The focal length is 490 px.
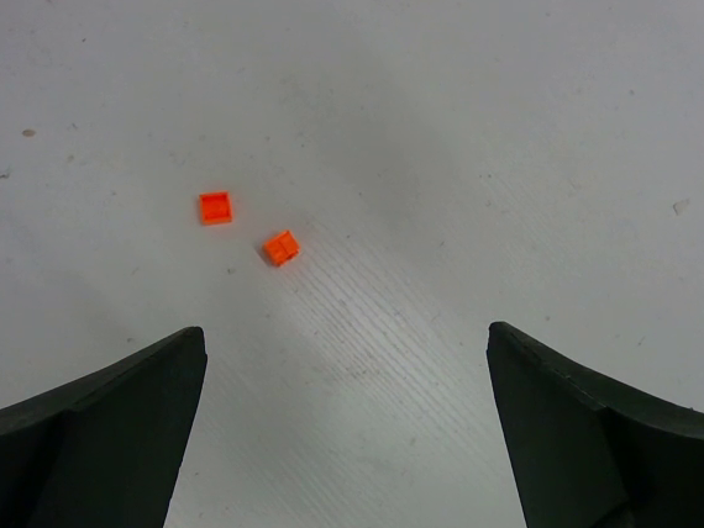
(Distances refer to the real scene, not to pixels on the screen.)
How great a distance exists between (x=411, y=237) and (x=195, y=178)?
0.436ft

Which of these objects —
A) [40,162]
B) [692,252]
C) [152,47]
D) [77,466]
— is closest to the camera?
[77,466]

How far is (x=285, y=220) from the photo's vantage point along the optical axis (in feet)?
0.949

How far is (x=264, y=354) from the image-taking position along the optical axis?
27.5 centimetres

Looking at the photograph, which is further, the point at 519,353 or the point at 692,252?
the point at 692,252

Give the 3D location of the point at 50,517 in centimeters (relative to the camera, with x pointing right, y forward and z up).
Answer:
(-4.7, 7.5, -3.9)

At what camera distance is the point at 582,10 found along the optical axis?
363 millimetres

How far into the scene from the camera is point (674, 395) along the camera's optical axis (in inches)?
13.07

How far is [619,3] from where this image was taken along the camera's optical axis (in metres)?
0.372

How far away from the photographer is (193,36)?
293 mm

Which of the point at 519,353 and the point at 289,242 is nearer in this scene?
the point at 519,353

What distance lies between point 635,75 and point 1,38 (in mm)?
418

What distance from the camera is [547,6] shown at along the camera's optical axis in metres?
0.355

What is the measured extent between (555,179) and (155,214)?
10.22 inches

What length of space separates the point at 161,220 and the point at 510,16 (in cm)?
27.7

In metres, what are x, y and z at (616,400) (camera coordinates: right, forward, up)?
(0.047, 0.084, -0.024)

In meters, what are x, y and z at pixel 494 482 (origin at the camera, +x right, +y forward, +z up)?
(0.088, 0.294, -0.135)

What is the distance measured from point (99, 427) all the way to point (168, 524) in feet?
0.658

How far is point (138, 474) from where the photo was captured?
0.342 ft

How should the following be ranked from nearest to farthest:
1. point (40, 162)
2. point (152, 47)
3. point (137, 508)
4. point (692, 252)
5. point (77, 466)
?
point (77, 466)
point (137, 508)
point (40, 162)
point (152, 47)
point (692, 252)

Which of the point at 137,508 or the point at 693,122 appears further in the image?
the point at 693,122

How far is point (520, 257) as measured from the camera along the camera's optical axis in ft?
1.050

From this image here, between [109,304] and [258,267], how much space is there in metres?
0.081
